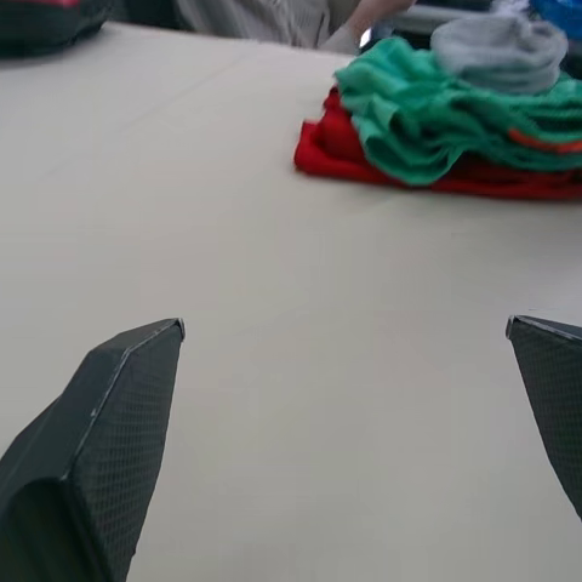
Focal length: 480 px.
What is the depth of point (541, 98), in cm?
35.2
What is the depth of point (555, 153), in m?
0.35
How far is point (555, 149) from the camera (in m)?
0.34
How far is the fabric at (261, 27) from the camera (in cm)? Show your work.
True size ≈ 31.2 cm
Endpoints: (190, 27), (343, 27)
Apparent size = 343 - 190 = 153 px
Depth = focal length * true size / apparent size = 480 * 31.2 / 153 = 97.9 cm
